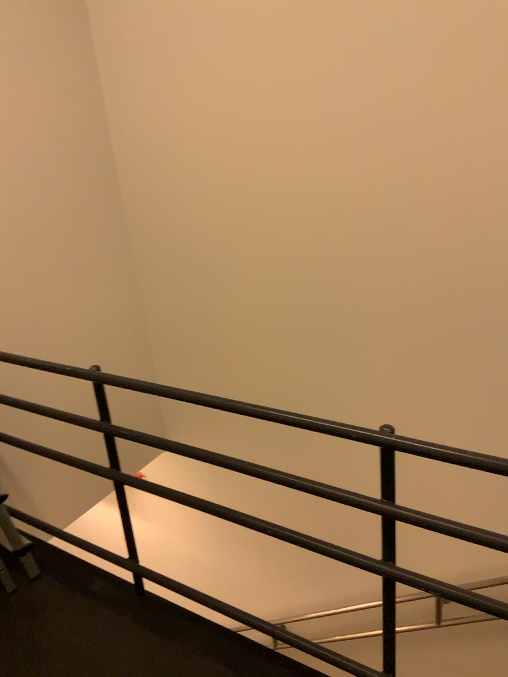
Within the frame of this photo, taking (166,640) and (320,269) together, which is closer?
(166,640)

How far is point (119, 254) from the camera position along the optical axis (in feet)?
10.3

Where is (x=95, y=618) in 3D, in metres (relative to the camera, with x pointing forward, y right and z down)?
(1.94, -0.54, 0.99)

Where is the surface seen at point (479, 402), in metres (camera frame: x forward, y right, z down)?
(2.36, 0.95, 0.30)

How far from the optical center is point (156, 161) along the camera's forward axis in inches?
113

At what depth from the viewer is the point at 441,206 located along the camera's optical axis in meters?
2.18

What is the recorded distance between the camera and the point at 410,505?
273cm

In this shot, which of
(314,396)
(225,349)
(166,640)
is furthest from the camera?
(225,349)

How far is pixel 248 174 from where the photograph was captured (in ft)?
8.54

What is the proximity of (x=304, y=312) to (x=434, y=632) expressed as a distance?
1943 millimetres

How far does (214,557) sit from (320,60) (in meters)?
3.06

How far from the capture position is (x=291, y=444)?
10.1ft

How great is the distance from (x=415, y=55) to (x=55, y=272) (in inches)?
73.7

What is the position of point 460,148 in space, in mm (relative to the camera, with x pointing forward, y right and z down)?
(2066, 763, -673)

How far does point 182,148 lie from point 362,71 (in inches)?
38.3

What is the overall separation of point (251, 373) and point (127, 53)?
171 cm

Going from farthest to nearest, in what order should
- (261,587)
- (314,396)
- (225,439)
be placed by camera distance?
1. (261,587)
2. (225,439)
3. (314,396)

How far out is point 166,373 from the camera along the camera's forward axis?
331 centimetres

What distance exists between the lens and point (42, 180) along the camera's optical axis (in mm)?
2652

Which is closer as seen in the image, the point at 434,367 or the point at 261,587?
the point at 434,367

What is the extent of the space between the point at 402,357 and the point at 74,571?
1608mm

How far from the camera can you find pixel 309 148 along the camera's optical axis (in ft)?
7.84

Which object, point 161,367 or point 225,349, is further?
point 161,367
